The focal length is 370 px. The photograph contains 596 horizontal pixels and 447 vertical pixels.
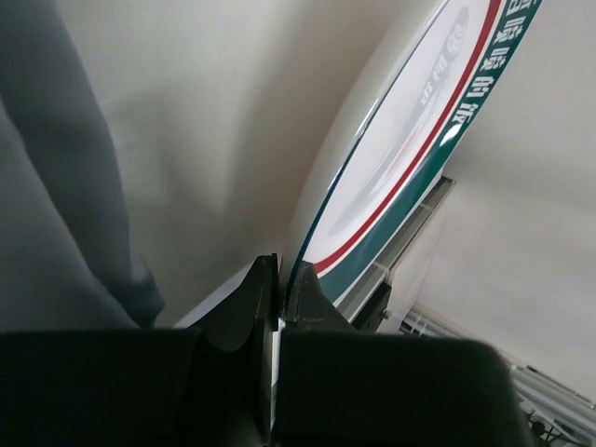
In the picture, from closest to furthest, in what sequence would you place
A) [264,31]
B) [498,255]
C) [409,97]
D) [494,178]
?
[264,31] < [409,97] < [494,178] < [498,255]

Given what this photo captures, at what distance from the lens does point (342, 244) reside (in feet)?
0.69

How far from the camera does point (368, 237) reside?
0.24 meters

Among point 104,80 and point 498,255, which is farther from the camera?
point 498,255

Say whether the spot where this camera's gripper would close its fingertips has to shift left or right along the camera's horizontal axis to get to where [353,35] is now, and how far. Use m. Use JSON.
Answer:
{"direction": "right", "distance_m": 0.028}

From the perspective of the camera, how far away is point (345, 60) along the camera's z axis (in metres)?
0.14

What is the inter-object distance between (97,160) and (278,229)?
88mm

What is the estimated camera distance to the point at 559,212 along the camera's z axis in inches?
16.68

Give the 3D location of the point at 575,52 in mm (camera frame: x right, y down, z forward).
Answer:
(257, -162, 336)

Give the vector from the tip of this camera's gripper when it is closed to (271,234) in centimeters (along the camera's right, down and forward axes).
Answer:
(-0.5, -1.4, 0.4)

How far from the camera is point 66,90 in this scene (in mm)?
65

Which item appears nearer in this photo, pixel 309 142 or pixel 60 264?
pixel 60 264

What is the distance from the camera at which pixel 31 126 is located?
0.06 meters

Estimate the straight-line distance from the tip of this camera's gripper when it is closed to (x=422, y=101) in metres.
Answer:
0.12

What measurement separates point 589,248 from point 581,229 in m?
0.03

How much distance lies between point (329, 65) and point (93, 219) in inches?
3.92

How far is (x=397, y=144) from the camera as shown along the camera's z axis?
20.3 centimetres

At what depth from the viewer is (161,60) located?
8.1 centimetres

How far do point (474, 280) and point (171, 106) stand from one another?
0.56 metres

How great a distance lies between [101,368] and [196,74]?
7.7 cm

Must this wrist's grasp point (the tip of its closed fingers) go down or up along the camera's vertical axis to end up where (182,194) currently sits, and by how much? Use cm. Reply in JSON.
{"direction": "up", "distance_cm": 2.6}

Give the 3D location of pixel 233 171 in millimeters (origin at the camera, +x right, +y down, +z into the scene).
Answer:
(-21, -18, 117)

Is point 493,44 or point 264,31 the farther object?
point 493,44

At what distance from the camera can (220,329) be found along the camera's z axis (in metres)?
0.08

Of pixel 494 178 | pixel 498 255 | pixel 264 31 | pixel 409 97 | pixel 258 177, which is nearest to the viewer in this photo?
pixel 264 31

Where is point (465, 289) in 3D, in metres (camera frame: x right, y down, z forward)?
(0.264, 0.098, 0.575)

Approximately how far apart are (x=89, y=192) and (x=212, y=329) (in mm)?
40
